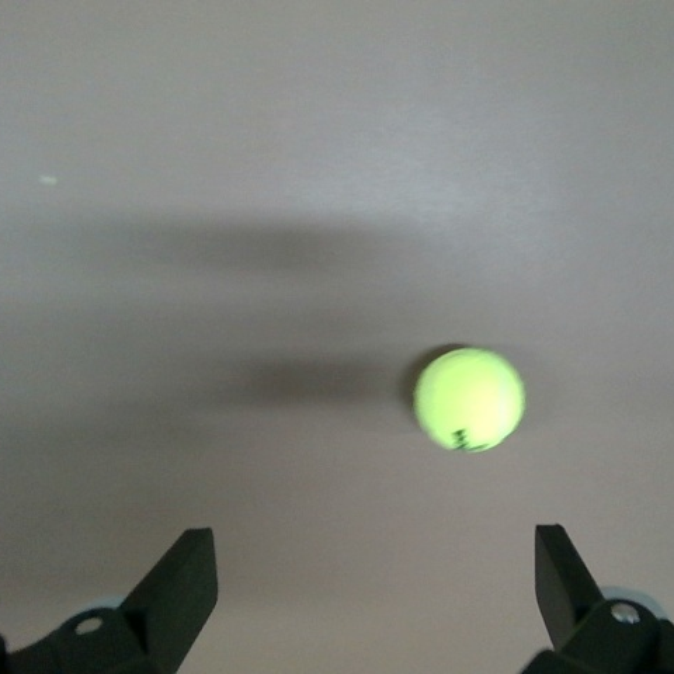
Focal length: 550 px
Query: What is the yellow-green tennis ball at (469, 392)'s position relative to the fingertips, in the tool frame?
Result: right: 48 millimeters / up: 7 millimeters / forward: 172 millimeters
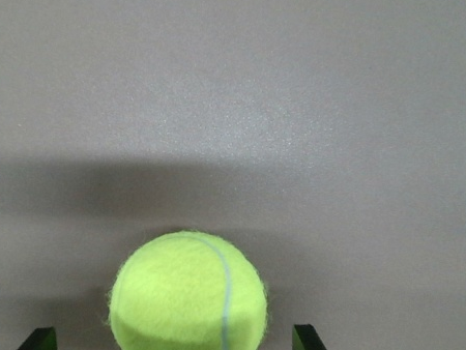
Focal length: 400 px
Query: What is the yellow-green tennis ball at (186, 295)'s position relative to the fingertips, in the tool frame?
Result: right: 5 millimeters / up: 21 millimeters / back: 6 millimeters
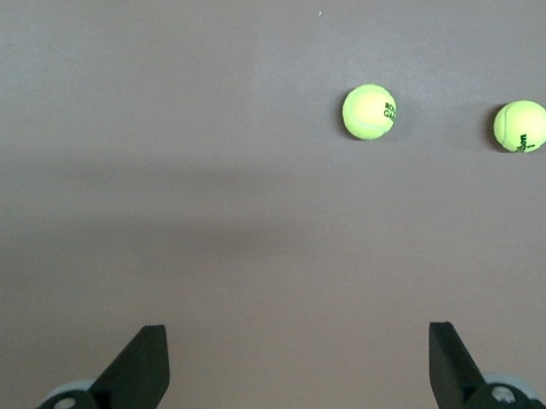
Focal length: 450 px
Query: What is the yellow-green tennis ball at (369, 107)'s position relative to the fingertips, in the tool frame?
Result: right: 64 millimeters / up: 91 millimeters / forward: 385 millimeters
